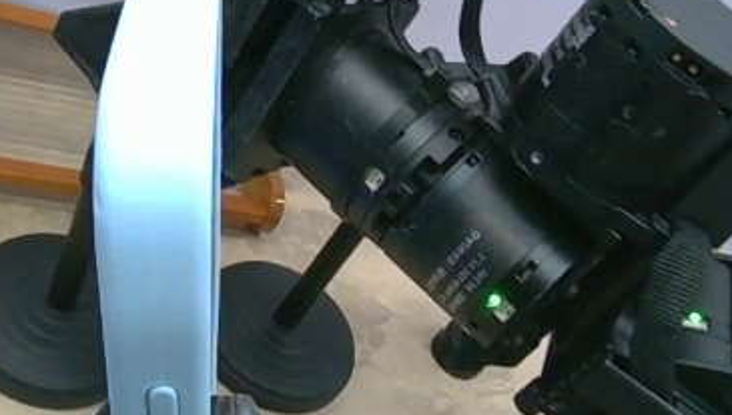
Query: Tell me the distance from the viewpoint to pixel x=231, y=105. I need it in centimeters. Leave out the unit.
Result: 29.3
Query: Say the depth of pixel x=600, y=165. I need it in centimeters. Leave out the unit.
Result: 24.8
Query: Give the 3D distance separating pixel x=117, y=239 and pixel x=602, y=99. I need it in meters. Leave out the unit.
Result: 0.181
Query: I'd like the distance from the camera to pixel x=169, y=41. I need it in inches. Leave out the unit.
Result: 3.6
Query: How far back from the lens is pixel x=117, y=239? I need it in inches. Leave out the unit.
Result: 3.2
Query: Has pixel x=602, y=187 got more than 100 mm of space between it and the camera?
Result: yep
